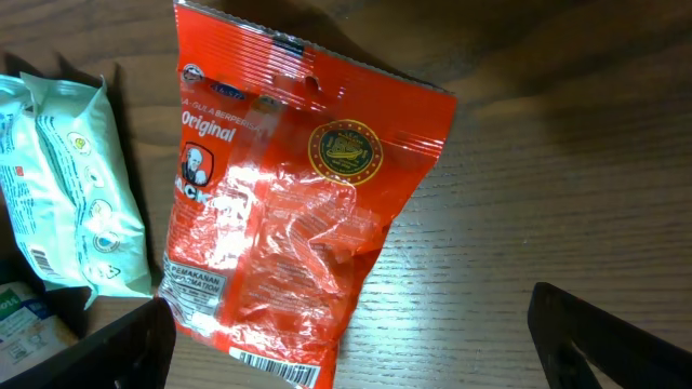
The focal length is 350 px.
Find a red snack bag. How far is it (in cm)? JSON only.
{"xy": [316, 133], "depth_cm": 13.6}
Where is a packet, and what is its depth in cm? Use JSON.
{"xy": [78, 227], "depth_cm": 19.0}
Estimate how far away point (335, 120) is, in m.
0.137
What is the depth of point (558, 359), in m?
0.084
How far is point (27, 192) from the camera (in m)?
0.187
